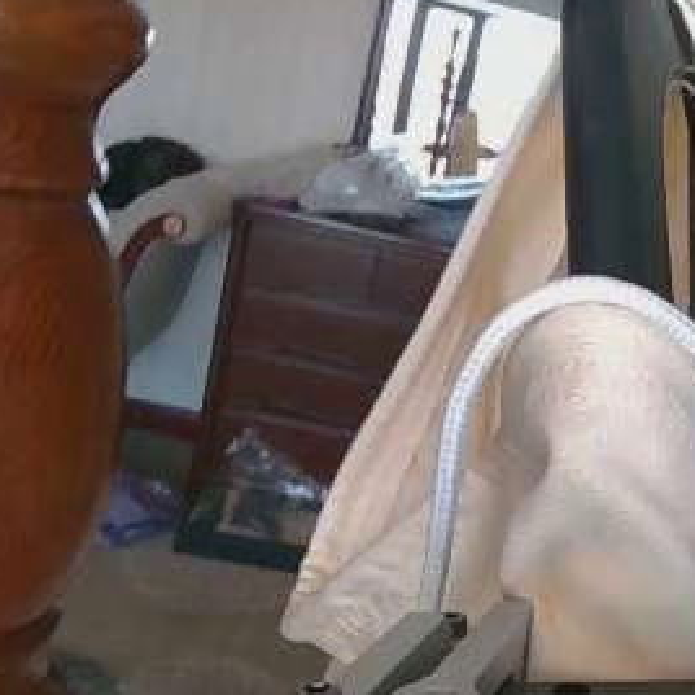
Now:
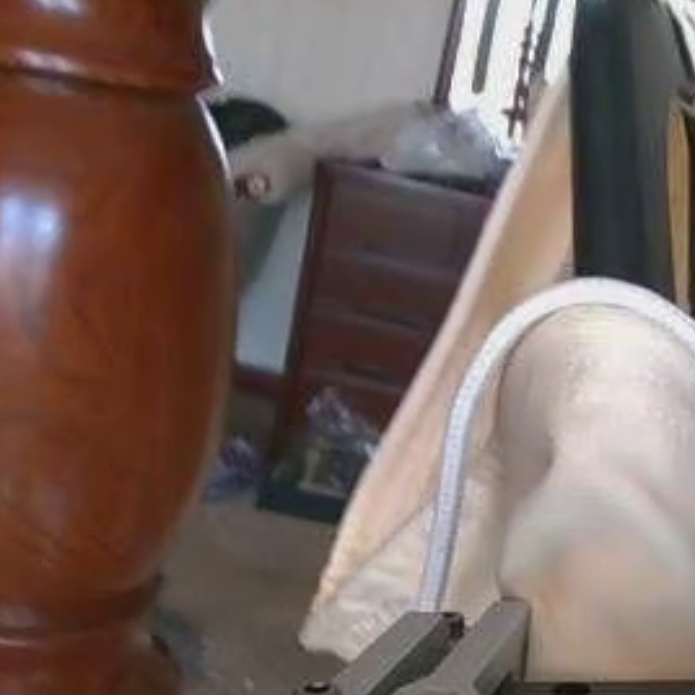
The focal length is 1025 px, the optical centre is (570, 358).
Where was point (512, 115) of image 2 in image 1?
[434, 151]
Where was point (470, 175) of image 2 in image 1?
[389, 214]
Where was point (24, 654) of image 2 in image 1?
out of view
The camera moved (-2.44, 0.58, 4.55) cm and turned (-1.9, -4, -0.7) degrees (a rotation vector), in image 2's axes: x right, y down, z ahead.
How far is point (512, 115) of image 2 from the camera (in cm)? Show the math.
Same point in image 1: (434, 151)
Lens distortion: small
Corrected for the turn = (434, 151) rotated by (1.9, 4, 0.7) degrees = (508, 116)
Parallax in x = 508 − 512 = -4 px, too small to triangulate
Depth by eye ≈ 314.2 cm
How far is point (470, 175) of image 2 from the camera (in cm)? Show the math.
Same point in image 1: (389, 214)
Lens distortion: small
Corrected for the turn = (389, 214) rotated by (1.9, 4, 0.7) degrees = (463, 179)
Parallax in x = 463 − 470 = -7 px, too small to triangulate
Depth by eye ≈ 284.7 cm
